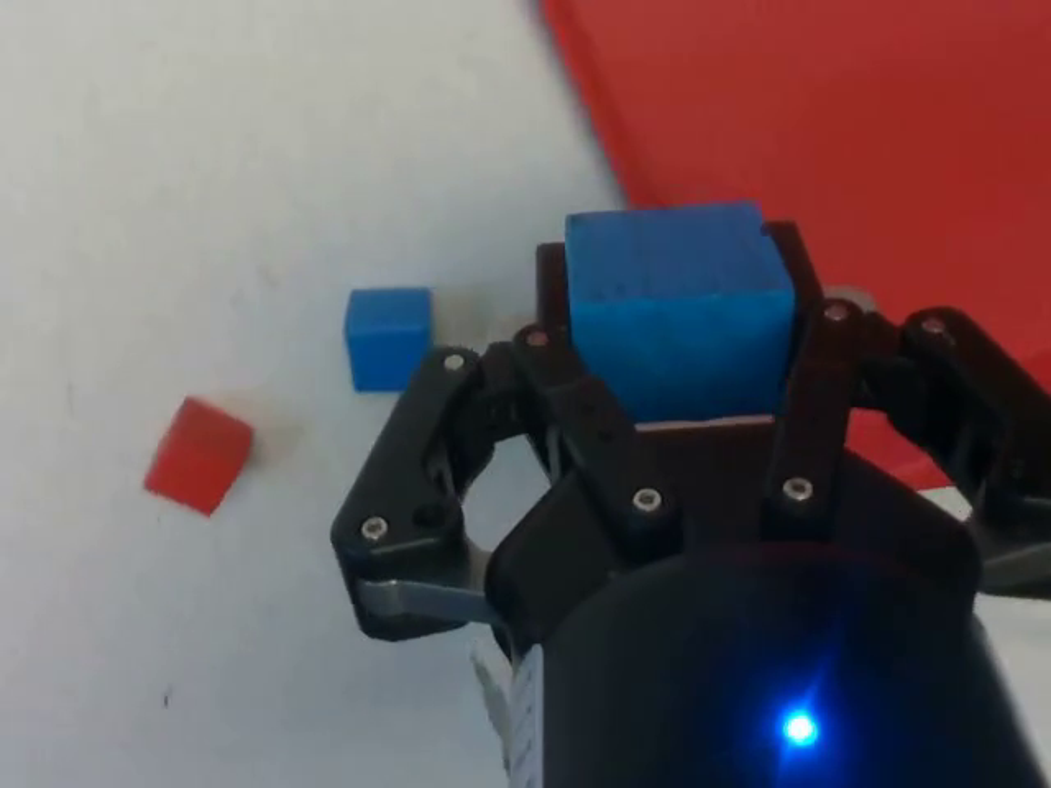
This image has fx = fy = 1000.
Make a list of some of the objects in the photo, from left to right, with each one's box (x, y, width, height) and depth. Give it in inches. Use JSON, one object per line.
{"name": "red cube", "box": [145, 397, 108, 118], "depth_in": 15.2}
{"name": "red tray", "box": [544, 0, 507, 486], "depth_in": 13.9}

